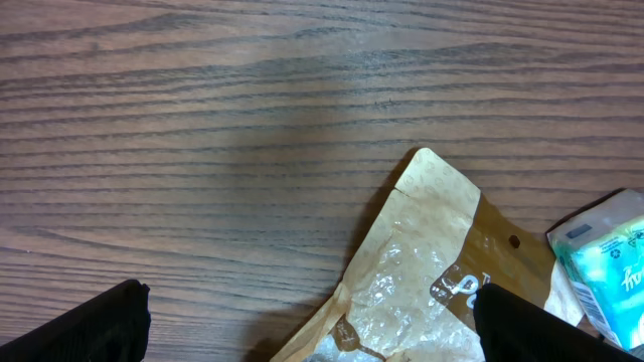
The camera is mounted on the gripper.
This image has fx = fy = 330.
side offset from the fingertips to the pale blue packet ... 14.1 cm right
the pale blue packet depth ... 16.4 cm
the small white barcode label forward offset from the gripper tips along the approach axis ... 6.8 cm
the small white barcode label side-to-side offset relative to the gripper ... 14.7 cm right
